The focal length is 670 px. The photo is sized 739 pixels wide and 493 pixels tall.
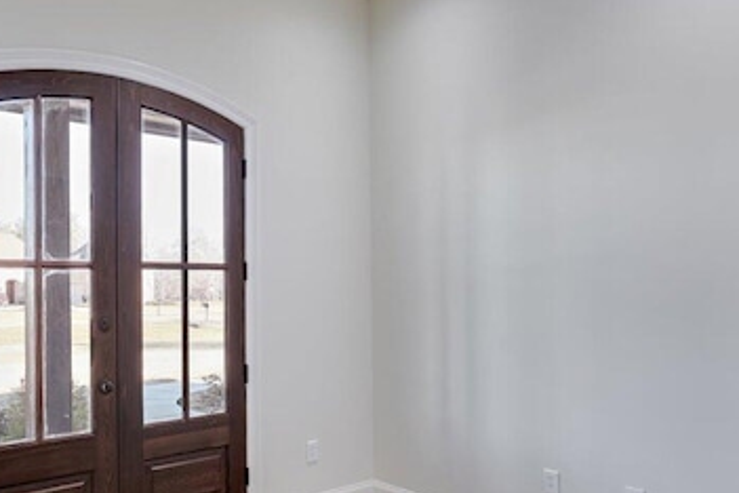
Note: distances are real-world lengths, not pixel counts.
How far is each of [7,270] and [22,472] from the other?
0.85 metres

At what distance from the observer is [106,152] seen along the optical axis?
2925mm

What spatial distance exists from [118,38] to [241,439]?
80.7 inches

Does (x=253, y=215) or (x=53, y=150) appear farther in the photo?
(x=253, y=215)

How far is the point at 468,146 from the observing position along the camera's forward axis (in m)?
3.65

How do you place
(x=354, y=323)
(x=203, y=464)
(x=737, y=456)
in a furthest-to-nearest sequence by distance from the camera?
(x=354, y=323), (x=203, y=464), (x=737, y=456)

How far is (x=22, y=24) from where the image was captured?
2.70 m

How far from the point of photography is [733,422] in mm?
2716

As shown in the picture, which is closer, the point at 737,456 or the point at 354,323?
the point at 737,456

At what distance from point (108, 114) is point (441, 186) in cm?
178

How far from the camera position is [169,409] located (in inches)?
123

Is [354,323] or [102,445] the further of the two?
[354,323]

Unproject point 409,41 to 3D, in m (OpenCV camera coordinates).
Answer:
(0.20, -1.14, 3.97)

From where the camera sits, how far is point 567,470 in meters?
3.16

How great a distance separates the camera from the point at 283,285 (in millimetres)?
3611

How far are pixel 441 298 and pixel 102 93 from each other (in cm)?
201

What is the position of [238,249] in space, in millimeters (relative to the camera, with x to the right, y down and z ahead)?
(-697, 19, 3463)

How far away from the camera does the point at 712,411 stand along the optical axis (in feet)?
9.08

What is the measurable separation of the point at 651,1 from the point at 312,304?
2.09 metres

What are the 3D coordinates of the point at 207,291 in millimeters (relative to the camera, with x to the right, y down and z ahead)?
(-832, 231, 3307)

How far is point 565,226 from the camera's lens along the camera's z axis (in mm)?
3250

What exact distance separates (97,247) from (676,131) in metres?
2.47

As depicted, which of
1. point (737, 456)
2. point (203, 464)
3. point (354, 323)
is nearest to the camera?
point (737, 456)
